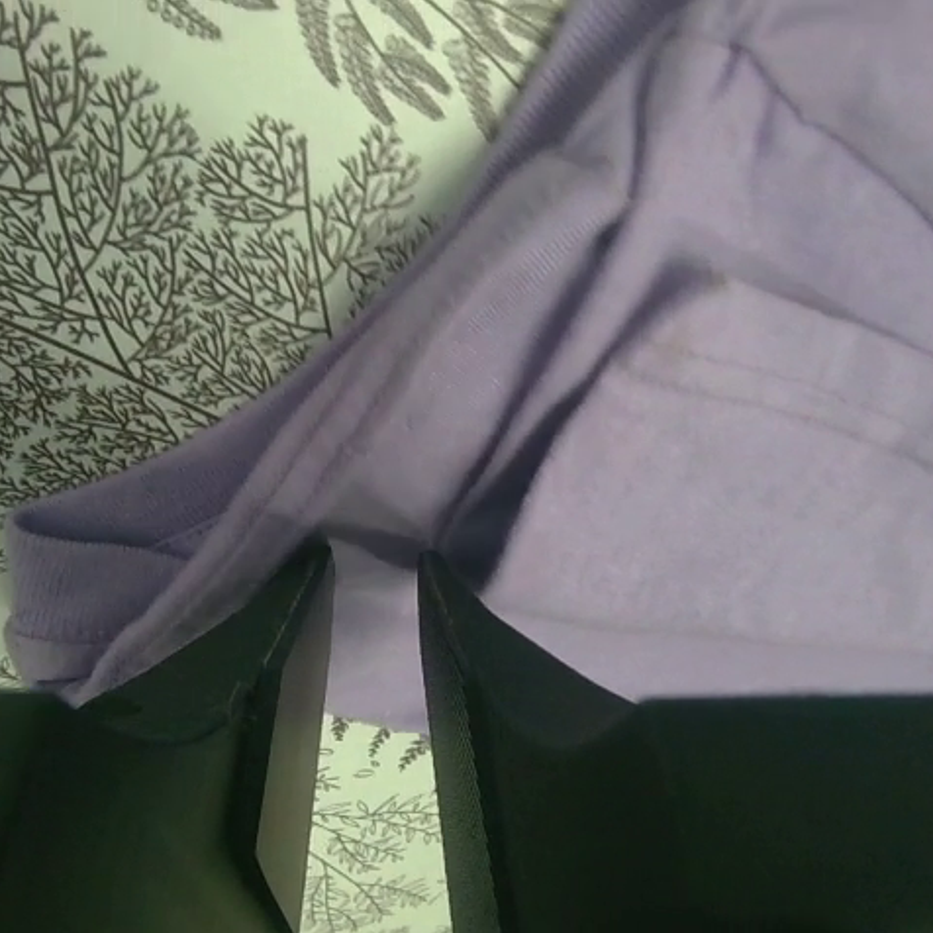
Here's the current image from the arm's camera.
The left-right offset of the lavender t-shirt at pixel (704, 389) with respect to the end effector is 6.2 cm right.
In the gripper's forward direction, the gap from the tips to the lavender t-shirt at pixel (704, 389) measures 2.1 cm.
